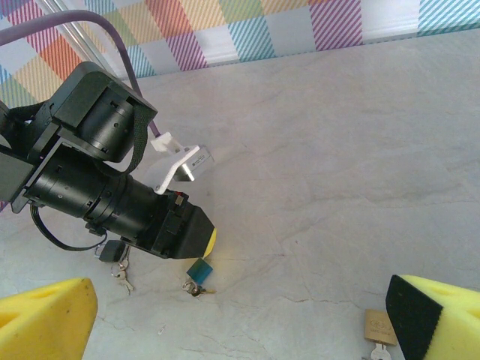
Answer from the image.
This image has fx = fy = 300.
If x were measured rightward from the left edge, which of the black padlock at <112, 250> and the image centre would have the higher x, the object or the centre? The centre.
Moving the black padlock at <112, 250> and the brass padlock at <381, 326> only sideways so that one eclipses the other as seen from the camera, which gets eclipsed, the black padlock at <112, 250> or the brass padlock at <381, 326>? The black padlock.
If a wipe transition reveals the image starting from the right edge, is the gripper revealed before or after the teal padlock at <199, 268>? Before.
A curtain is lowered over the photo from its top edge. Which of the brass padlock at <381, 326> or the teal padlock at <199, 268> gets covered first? The teal padlock.
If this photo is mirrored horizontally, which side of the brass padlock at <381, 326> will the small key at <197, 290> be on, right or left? Right.
